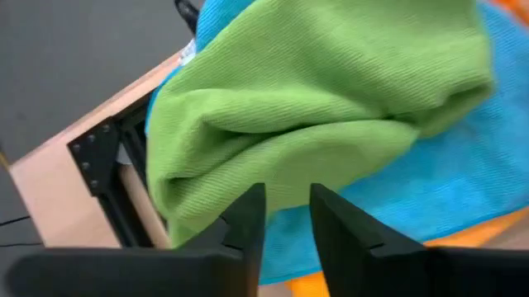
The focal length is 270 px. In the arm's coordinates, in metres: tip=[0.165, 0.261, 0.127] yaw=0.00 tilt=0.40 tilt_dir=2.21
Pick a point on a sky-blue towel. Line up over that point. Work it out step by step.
Sky-blue towel: pixel (463, 182)
Going straight down, the gripper lands at: (306, 178)
Offset right in the picture ≈ 0.107 m
Offset up in the picture ≈ -0.008 m
Picture right, in the arm's axes = (cos(yaw), sin(yaw)) = (cos(0.00), sin(0.00)) = (1.000, 0.000)
Picture up, in the arm's axes = (-sin(yaw), cos(yaw)) = (0.000, 1.000)
Move = offset right × picture right + offset up × picture up = 0.107 × (1.000, 0.000) + (-0.008) × (0.000, 1.000) = (0.107, -0.008) m
Target = tip + move = (0.165, 0.261) + (0.107, -0.008) = (0.272, 0.253) m
Distance to move = √(0.107² + (-0.008)²) = 0.107 m
Lined up already (within 0.02 m)? 0.107 ≥ 0.02, so no
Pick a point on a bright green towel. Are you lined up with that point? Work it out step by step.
Bright green towel: pixel (314, 100)
Going straight down, the gripper lands at: (306, 178)
Offset right in the picture ≈ 0.005 m
Offset up in the picture ≈ 0.048 m
Picture right, in the arm's axes = (cos(yaw), sin(yaw)) = (cos(0.00), sin(0.00)) = (1.000, 0.000)
Picture up, in the arm's axes = (-sin(yaw), cos(yaw)) = (0.000, 1.000)
Move = offset right × picture right + offset up × picture up = 0.005 × (1.000, 0.000) + 0.048 × (0.000, 1.000) = (0.005, 0.048) m
Target = tip + move = (0.165, 0.261) + (0.005, 0.048) = (0.170, 0.309) m
Distance to move = √(0.005² + 0.048²) = 0.048 m
Lined up (within 0.02 m)? 0.048 ≥ 0.02, so no
